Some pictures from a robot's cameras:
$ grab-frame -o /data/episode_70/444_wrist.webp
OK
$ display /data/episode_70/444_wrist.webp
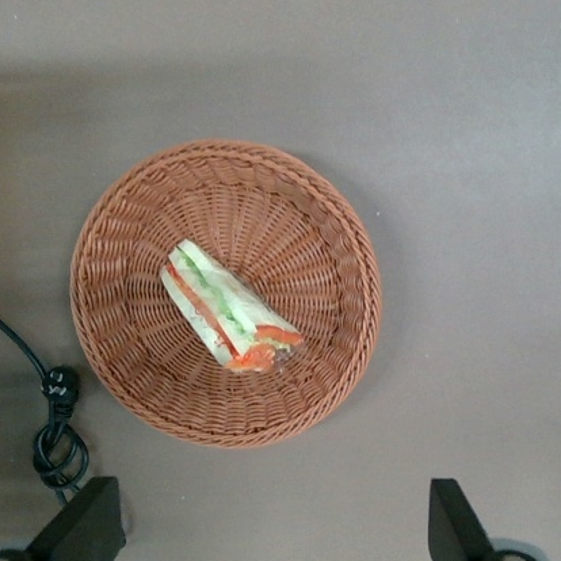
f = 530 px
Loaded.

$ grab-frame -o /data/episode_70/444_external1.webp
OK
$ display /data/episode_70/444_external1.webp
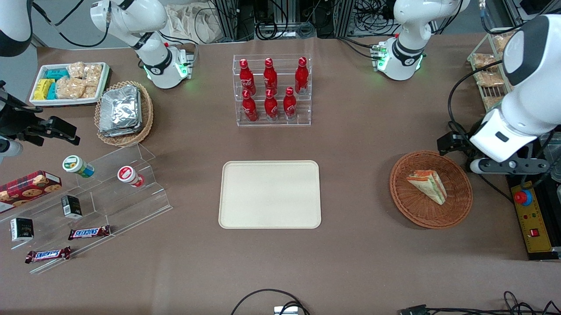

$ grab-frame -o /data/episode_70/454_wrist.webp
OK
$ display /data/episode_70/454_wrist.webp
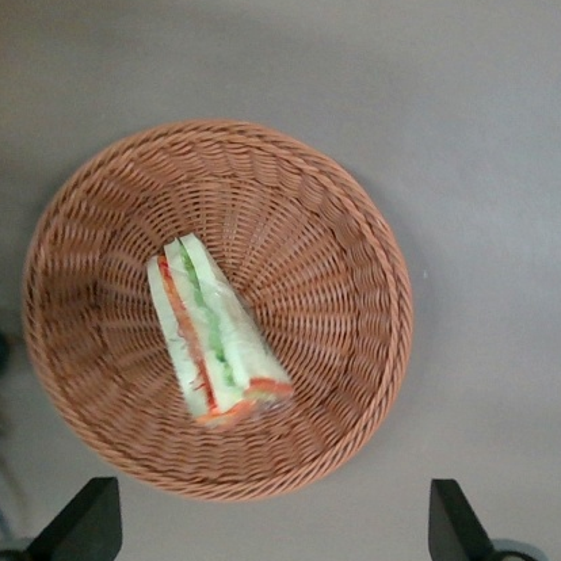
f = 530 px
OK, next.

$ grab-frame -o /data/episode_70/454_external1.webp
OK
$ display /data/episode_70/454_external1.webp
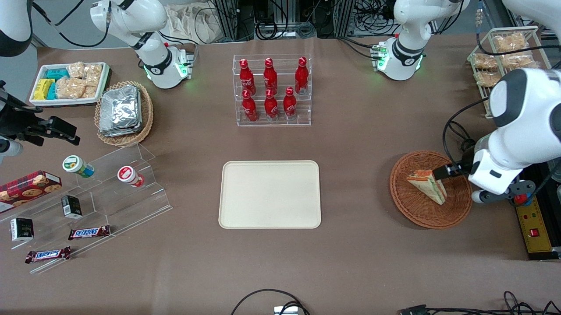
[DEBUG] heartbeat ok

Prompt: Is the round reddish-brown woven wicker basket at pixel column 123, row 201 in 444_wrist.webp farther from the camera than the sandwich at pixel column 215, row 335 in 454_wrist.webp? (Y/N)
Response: Y

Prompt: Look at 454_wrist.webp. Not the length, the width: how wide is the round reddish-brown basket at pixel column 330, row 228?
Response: 29.0 cm

